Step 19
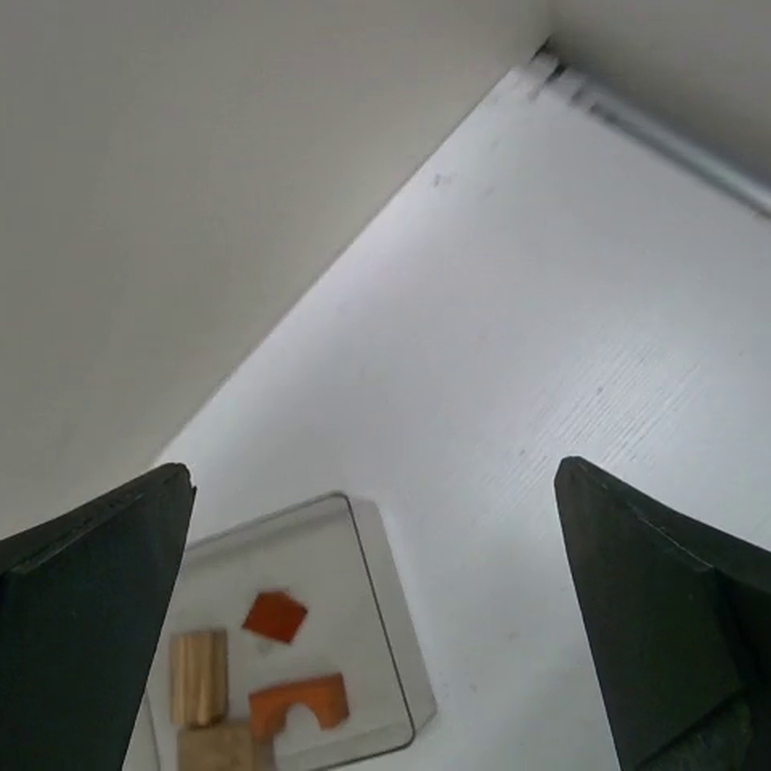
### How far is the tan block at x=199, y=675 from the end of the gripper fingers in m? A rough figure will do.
About 0.38 metres.

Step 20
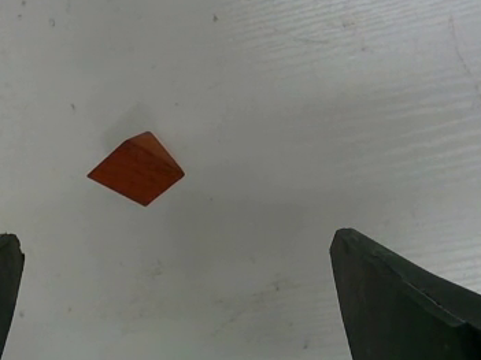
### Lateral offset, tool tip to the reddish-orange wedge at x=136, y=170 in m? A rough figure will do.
Left: 0.02 metres.

